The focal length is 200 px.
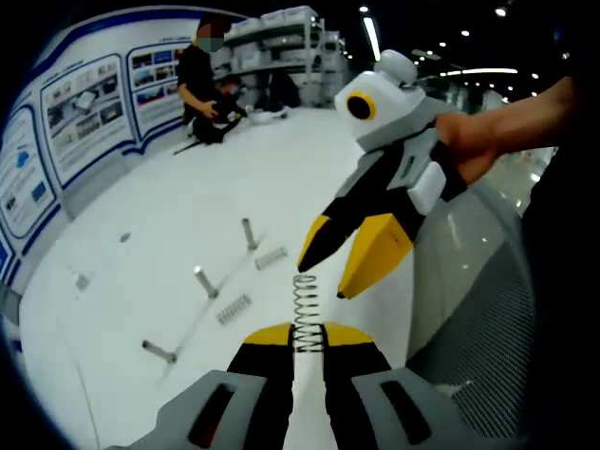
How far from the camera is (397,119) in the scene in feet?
0.41

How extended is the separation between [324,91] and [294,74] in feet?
1.75

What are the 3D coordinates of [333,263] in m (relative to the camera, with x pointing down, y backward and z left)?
(0.058, -0.296, -0.051)

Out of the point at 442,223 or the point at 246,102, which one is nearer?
the point at 442,223

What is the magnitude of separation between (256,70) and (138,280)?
2705mm

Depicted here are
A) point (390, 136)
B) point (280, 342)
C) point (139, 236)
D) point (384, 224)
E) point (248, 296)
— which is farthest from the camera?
point (139, 236)

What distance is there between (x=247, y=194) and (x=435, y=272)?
0.42 m

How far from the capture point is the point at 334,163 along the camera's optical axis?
573 millimetres

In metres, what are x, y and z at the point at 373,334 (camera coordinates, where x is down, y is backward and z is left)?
(0.133, -0.207, -0.089)

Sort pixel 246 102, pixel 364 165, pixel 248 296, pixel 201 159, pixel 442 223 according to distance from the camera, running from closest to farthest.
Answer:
1. pixel 364 165
2. pixel 248 296
3. pixel 442 223
4. pixel 201 159
5. pixel 246 102

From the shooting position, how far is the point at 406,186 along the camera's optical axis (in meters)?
0.10

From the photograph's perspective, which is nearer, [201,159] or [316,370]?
[316,370]

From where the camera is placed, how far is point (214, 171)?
58.0 centimetres

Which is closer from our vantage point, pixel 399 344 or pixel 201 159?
pixel 399 344

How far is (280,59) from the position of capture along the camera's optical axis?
2904 mm

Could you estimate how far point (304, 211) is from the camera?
0.40m

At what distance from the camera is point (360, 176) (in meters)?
0.16

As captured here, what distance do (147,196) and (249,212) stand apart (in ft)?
1.30

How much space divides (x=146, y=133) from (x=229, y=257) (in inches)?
89.50

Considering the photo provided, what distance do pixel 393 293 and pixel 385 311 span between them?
0.104 feet

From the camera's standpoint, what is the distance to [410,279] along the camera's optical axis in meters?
0.26

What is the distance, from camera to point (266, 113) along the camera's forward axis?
100.4 centimetres

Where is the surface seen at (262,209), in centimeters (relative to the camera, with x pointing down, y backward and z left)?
(-3.2, -41.0, 7.7)
